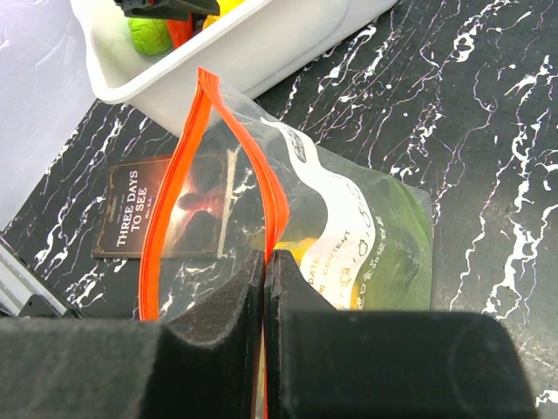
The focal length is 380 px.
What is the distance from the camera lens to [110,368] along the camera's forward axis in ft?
0.108

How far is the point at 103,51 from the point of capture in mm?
505

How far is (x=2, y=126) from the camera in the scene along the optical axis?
25.08 inches

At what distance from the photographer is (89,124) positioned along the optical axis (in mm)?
674

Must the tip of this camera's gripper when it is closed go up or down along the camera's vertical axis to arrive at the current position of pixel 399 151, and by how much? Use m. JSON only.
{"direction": "up", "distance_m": 0.085}

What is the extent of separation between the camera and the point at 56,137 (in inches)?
26.92

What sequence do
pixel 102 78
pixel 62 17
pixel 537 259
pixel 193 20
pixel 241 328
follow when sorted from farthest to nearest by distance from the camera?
pixel 62 17, pixel 193 20, pixel 102 78, pixel 537 259, pixel 241 328

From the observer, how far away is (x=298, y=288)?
0.102 meters

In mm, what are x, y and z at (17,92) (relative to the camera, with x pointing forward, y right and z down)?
(635, -434, -195)

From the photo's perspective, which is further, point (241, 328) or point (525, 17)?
point (525, 17)

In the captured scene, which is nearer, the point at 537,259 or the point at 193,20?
the point at 537,259

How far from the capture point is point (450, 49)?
456mm

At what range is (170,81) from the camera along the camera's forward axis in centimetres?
43.8

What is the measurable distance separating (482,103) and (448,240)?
0.165 meters

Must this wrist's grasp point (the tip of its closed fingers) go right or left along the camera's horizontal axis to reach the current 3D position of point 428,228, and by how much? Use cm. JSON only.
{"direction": "right", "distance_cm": 15.9}

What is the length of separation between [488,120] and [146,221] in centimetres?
44.1

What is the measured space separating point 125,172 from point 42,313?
9.20 inches

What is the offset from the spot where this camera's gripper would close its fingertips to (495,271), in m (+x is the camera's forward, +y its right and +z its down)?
(0.199, 0.209, 0.039)

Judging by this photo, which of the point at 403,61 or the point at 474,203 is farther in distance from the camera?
the point at 403,61

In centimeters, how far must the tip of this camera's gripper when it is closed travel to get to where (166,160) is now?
42.6

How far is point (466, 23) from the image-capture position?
1.511ft

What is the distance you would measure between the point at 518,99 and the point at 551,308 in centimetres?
22.1

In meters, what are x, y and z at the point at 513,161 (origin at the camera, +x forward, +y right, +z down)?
(0.379, 0.240, -0.049)

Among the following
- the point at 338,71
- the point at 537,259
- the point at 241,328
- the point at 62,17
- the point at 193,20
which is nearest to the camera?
the point at 241,328

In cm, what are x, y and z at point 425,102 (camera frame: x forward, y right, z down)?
(44.2, 17.4, -12.6)

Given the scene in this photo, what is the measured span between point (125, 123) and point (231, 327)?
25.02 inches

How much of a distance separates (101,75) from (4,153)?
33.6cm
